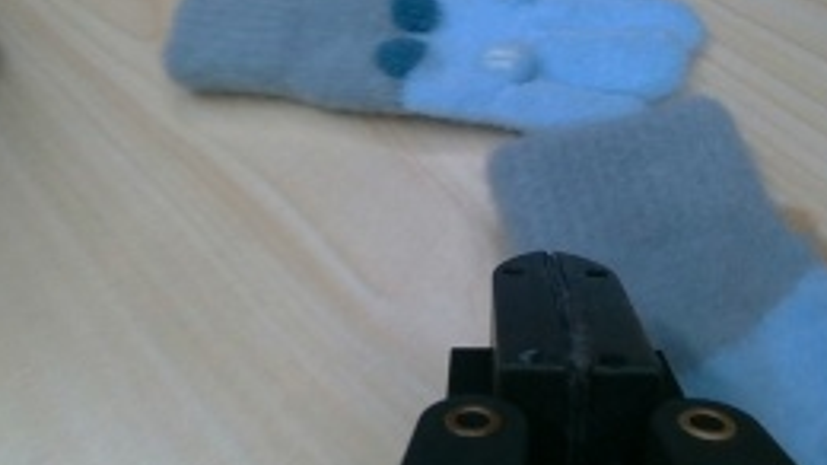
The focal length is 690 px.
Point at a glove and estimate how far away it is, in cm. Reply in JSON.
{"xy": [488, 27], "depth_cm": 17.9}
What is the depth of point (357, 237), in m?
0.161
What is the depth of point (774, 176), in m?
0.159
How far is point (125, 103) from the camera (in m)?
0.188
